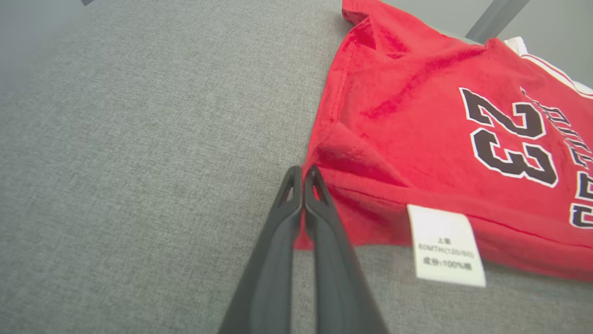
Along the viewing direction, how far away is the garment at x=417, y=115?
[a] 102 millimeters
[b] 197 millimeters
=> b
What's the distance between the spot at pixel x=243, y=56 and the garment at x=417, y=115?
[a] 78 millimeters
[b] 162 millimeters
[c] 337 millimeters
=> b
Is the spot at pixel x=197, y=240 nearer to the camera than the spot at pixel x=467, y=89, or the other way round?
[a] the spot at pixel x=197, y=240
[b] the spot at pixel x=467, y=89
=> a
